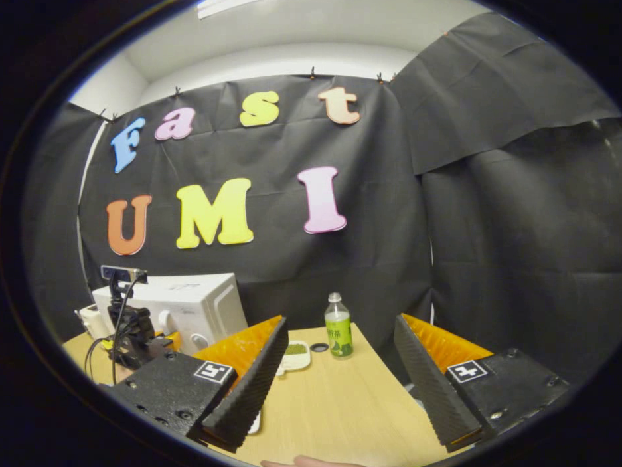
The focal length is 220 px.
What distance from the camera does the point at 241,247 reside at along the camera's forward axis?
80.7cm

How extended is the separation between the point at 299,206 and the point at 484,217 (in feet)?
2.223

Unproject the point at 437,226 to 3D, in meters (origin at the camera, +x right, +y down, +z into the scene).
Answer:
(0.493, -0.031, 0.722)

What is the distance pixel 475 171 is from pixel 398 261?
19.58 inches

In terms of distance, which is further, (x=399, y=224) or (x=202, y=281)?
(x=399, y=224)

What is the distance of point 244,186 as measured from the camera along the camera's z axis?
2.737 feet

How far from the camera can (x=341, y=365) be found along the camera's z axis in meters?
0.442

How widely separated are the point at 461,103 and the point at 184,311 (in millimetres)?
1106

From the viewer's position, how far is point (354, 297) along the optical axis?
31.60 inches

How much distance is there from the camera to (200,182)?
0.819m

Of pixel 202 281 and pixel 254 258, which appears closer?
pixel 202 281

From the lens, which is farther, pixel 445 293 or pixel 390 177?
pixel 390 177

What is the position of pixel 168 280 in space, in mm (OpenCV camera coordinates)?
(-479, 170, 574)

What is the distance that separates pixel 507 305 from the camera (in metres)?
0.399

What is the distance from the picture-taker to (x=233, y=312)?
57.7 centimetres

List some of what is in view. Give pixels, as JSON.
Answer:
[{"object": "wooden table", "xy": [339, 404]}]

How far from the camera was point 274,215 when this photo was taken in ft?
2.701

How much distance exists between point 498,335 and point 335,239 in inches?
29.04
